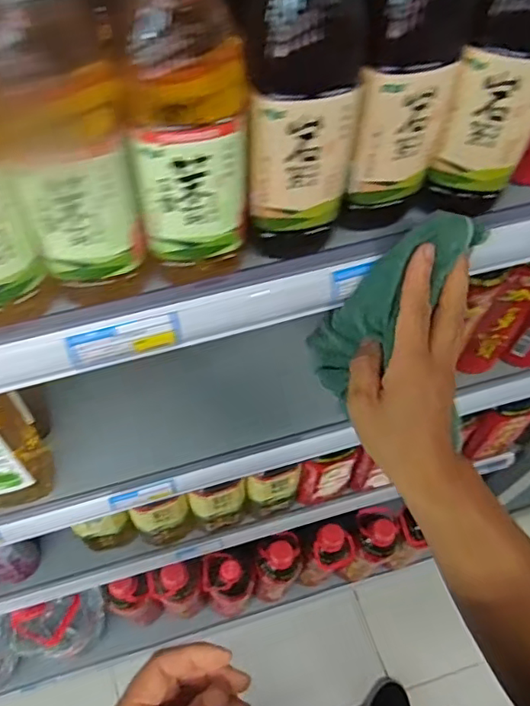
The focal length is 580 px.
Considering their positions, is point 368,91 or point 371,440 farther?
point 371,440

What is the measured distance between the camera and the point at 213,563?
3.264 feet

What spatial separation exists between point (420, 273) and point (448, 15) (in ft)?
0.47

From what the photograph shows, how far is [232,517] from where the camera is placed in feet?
2.79

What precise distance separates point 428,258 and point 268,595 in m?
0.95

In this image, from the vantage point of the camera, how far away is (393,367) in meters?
0.39

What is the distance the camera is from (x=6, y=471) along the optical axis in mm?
520

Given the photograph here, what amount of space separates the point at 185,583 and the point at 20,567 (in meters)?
0.29

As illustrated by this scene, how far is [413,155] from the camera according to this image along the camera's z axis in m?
0.37

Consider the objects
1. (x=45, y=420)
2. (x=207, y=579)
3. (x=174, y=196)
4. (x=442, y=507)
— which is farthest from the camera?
(x=207, y=579)

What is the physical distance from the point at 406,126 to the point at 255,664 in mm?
1217

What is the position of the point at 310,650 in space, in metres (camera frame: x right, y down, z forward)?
(0.103, 0.678, 1.279)

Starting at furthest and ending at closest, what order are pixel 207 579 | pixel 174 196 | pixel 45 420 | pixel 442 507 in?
pixel 207 579 > pixel 45 420 > pixel 442 507 > pixel 174 196

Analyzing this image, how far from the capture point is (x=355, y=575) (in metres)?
1.17

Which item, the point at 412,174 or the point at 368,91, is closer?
the point at 368,91

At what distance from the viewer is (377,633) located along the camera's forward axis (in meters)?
1.29

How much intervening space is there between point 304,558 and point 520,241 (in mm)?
685

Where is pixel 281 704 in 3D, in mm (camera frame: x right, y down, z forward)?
(36, 771, 1220)

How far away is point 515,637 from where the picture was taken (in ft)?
1.27

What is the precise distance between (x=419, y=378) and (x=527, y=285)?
263 millimetres

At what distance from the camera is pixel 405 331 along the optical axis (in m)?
0.39

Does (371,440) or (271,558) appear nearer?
(371,440)

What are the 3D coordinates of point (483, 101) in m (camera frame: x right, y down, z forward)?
(0.126, -0.145, 0.356)
